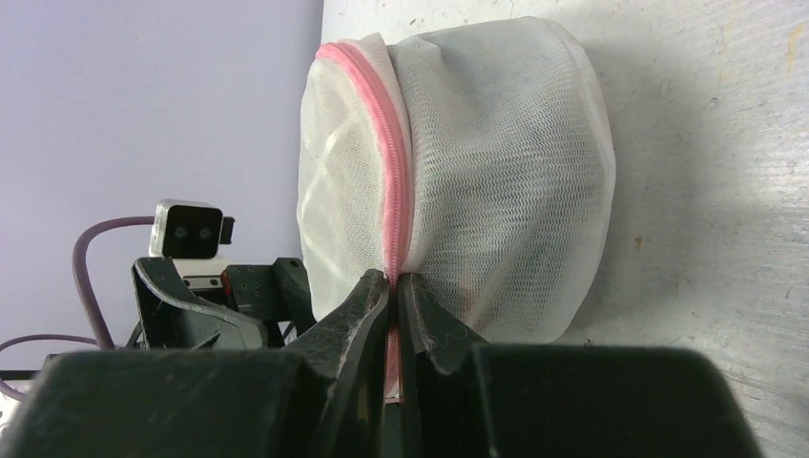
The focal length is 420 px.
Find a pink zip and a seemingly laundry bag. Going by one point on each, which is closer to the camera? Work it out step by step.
Pink zip: pixel (343, 52), depth ≈ 15.8 cm
Seemingly laundry bag: pixel (456, 185), depth ≈ 13.6 cm
Comparison: 13.6 < 15.8
Answer: seemingly laundry bag
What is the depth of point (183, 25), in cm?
69.4
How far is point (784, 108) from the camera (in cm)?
12.9
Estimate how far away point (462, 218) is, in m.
0.139
